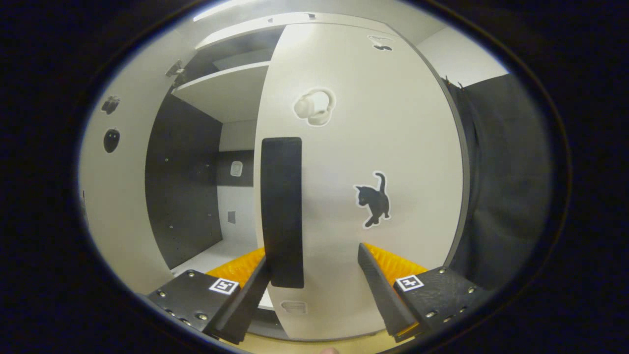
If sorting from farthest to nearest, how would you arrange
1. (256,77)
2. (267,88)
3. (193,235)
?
(193,235) → (256,77) → (267,88)

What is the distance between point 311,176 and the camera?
0.14 metres

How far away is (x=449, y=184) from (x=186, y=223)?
500 mm

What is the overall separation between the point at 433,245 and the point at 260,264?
20.0 centimetres

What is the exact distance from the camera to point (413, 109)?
0.460ft

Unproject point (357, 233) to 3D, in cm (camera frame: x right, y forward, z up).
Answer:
(4.2, 14.3, -5.8)

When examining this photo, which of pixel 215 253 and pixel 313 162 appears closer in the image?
pixel 313 162

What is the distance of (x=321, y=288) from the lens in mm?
144

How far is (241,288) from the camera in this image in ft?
0.22

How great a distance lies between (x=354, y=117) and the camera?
0.461 feet

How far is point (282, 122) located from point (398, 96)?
13.9cm

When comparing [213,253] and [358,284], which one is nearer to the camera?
[358,284]

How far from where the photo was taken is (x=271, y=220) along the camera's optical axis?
0.11 m

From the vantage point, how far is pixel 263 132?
13.9 centimetres

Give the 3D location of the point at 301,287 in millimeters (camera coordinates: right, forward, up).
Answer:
(-13, 114, -113)

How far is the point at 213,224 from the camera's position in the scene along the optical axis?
0.38m

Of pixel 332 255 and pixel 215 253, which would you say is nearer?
pixel 332 255

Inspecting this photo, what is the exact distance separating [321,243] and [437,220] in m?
0.14

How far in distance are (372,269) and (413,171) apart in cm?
11.5

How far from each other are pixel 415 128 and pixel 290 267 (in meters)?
0.20

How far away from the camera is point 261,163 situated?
0.11m

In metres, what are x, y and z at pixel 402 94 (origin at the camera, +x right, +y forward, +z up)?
(0.105, 0.140, 0.118)

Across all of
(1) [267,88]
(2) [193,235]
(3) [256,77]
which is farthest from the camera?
(2) [193,235]
